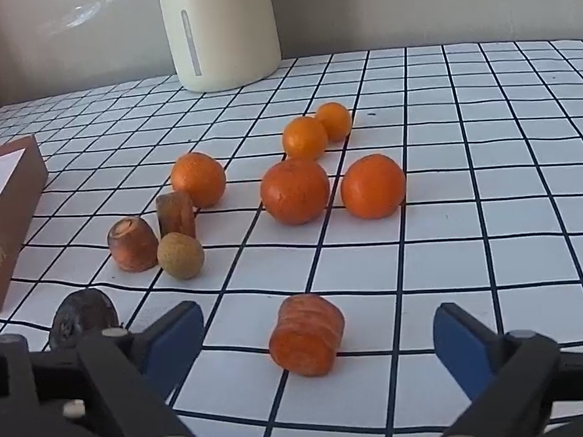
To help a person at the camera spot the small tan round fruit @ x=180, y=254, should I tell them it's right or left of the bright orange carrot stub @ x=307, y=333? Left
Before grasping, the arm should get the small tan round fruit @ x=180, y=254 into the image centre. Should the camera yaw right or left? Left
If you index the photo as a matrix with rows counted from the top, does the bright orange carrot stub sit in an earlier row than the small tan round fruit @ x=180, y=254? No
